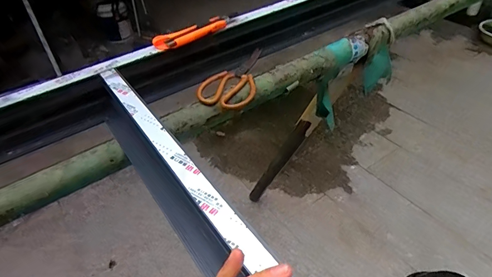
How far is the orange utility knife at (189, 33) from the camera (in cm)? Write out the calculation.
Opposite edges: (153, 46), (227, 22)
Actual size across the line of sight ≈ 14.2 cm
Size in the image = √((227 − 153)² + (46 − 22)²) = 78 px
Focal length ≈ 350 px
Depth = focal length × actual size ÷ size in the image = 350 × 14.2 ÷ 78 = 63.7 cm
